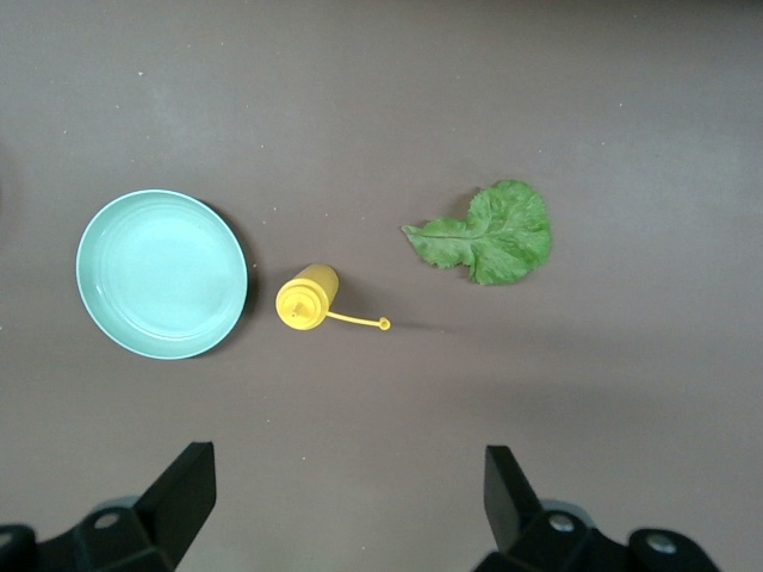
Tell me which of the yellow squeeze bottle and the mint-green plate sits nearer to the lens. Reply in plain English.
=> Of the yellow squeeze bottle and the mint-green plate, the shallower in depth is the yellow squeeze bottle.
Is the mint-green plate small enough across to fit a 0.1 m opening? Return a boolean.
=> False
distance the yellow squeeze bottle at pixel (305, 297) and the mint-green plate at pixel (160, 261)
(Unit: meters) Reply in plain English.
=> Going straight from the yellow squeeze bottle at pixel (305, 297) to the mint-green plate at pixel (160, 261) covers 0.244 m.
